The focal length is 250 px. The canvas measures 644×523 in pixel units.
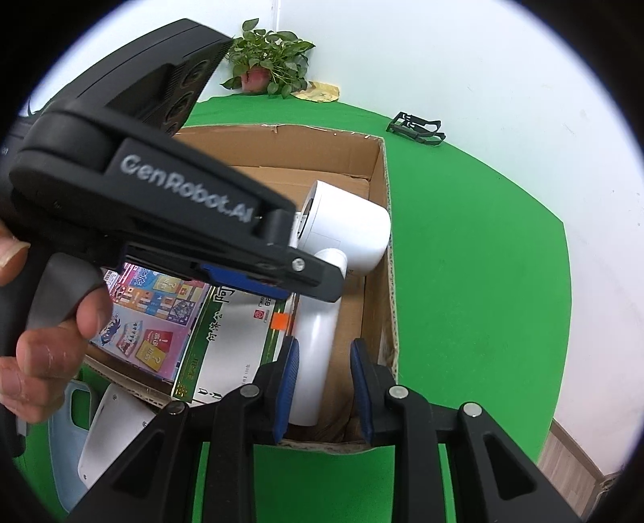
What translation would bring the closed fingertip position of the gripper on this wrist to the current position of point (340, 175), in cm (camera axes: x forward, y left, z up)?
(17.8, -1.9, 17.3)

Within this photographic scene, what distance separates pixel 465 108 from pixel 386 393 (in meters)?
0.779

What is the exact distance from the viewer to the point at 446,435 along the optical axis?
0.062 m

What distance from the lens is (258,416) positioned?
0.067 metres

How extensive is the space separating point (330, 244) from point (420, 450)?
127 mm

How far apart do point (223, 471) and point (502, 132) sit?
0.810 meters

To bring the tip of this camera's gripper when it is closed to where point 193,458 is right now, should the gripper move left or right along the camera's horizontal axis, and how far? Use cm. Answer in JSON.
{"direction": "left", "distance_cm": 4.3}

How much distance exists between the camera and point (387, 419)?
69 millimetres

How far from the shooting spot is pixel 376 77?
598 mm

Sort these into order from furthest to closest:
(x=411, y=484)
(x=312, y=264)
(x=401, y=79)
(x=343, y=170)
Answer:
(x=401, y=79)
(x=343, y=170)
(x=312, y=264)
(x=411, y=484)

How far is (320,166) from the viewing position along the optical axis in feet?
0.991

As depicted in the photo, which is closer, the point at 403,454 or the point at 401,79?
the point at 403,454

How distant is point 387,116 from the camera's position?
672 millimetres

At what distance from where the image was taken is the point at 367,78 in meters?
0.618

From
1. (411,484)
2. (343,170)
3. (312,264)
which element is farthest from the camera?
(343,170)

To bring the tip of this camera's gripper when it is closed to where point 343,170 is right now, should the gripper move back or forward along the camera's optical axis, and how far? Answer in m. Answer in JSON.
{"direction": "forward", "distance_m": 0.175}

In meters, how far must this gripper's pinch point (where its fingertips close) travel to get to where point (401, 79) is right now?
0.819

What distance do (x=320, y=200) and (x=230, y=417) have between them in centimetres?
12.8

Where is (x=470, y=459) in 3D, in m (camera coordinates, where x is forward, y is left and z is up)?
(0.046, -0.040, -0.050)

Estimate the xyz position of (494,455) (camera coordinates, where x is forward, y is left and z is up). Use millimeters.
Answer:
(47, -51, -53)

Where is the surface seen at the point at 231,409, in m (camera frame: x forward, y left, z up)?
(0.065, 0.029, -0.040)

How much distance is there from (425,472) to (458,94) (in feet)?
2.666

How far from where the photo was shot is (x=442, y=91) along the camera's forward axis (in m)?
0.510

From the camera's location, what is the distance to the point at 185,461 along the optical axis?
4.9cm

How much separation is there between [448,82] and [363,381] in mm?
801

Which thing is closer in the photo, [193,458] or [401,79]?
[193,458]

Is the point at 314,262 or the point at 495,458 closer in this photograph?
the point at 495,458
